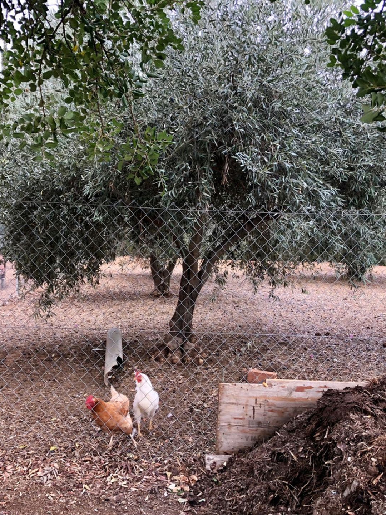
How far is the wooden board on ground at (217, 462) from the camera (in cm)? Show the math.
Opposite edges: (204, 457), (230, 457)
True size ≈ 17.8 cm
Apparent size = 230 − 204 = 26 px
Focal length ≈ 440 px
Depth = focal length × true size ÷ apparent size = 440 × 17.8 ÷ 26 = 301.2 cm
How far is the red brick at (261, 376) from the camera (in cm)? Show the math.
Opposite edges: (246, 376), (277, 376)
True size ≈ 25.4 cm
Apparent size = 277 − 246 = 31 px
Depth = focal length × true size ÷ apparent size = 440 × 25.4 ÷ 31 = 360.5 cm
